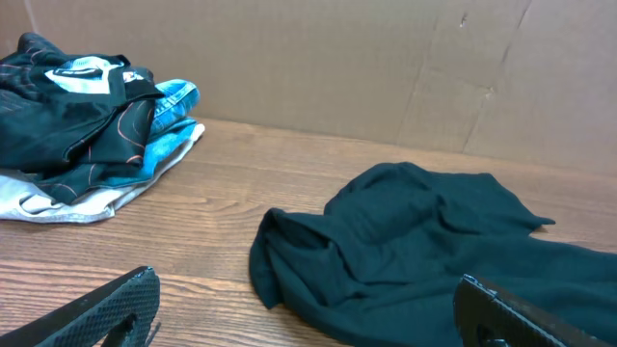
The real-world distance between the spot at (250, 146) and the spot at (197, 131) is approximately 8.8 cm.
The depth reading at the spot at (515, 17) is 51.9 cm.
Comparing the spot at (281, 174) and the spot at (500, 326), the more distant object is the spot at (281, 174).
